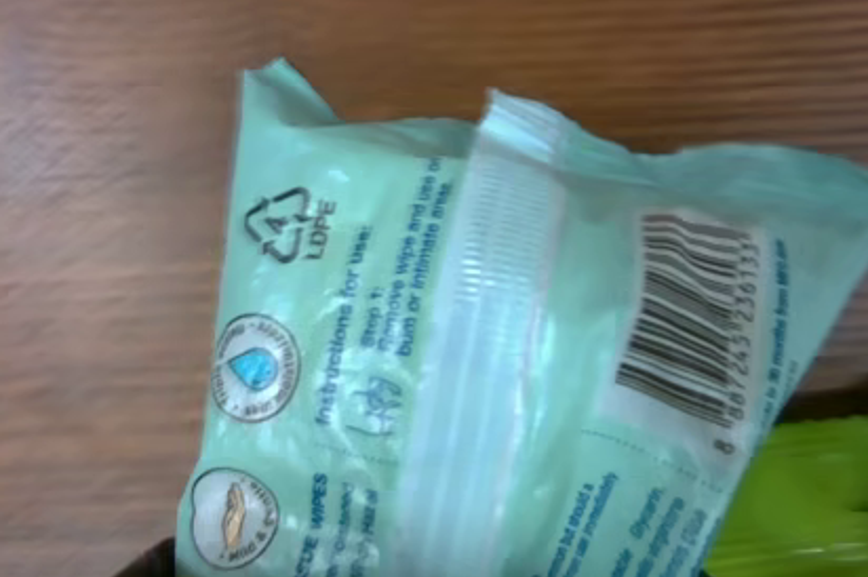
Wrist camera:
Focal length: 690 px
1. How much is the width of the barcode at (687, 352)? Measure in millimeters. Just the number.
12
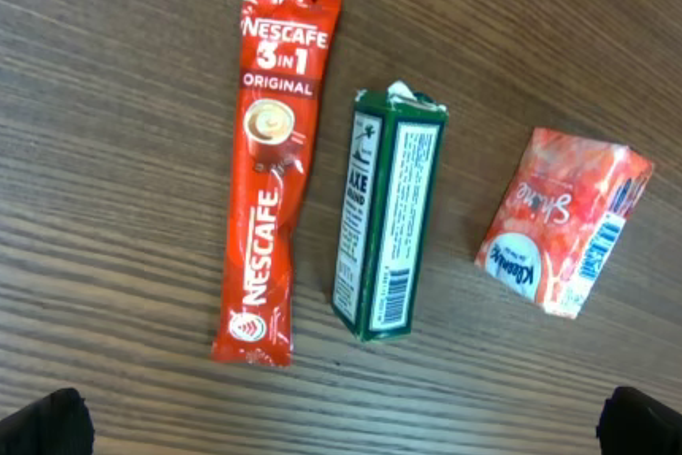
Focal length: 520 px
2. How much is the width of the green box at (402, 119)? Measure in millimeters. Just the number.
35
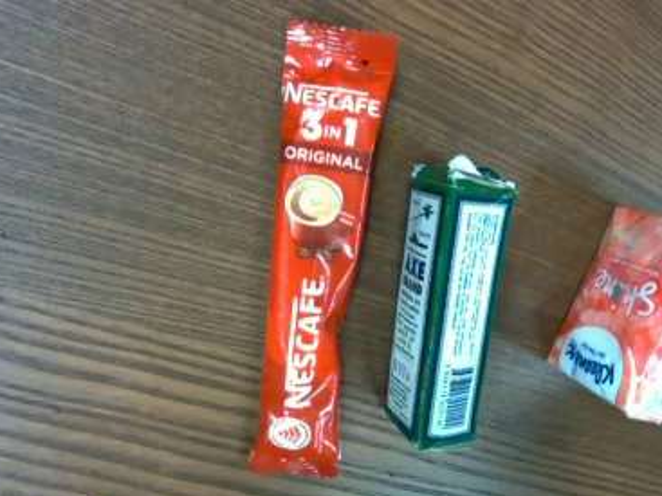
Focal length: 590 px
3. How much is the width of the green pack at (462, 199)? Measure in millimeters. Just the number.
33
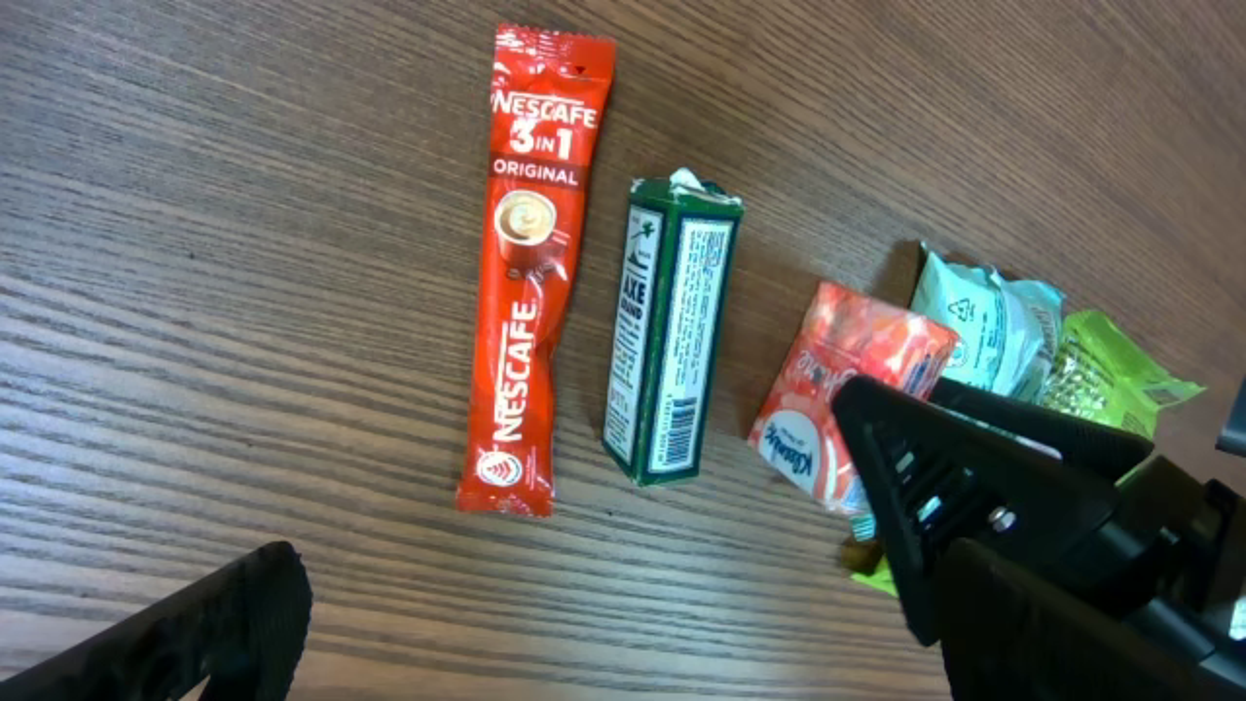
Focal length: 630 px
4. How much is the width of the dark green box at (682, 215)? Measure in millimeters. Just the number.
34
